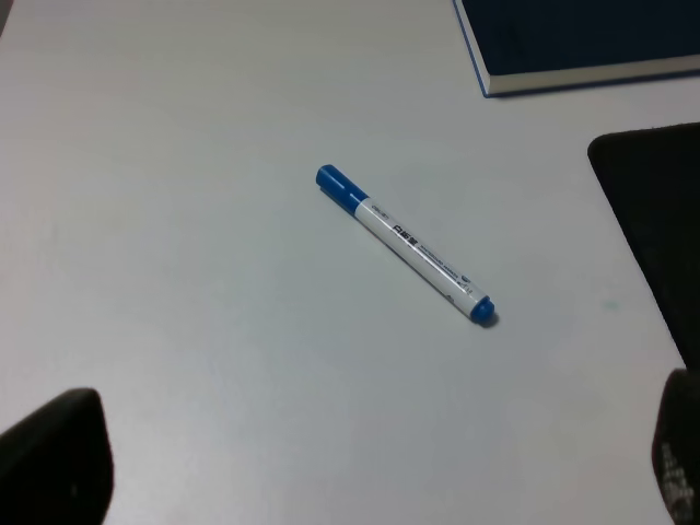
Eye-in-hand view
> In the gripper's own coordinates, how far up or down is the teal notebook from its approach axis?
up: 3.8 centimeters
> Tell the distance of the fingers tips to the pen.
about 26.5 centimeters
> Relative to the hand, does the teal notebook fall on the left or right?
right
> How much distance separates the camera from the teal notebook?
about 48.2 centimeters
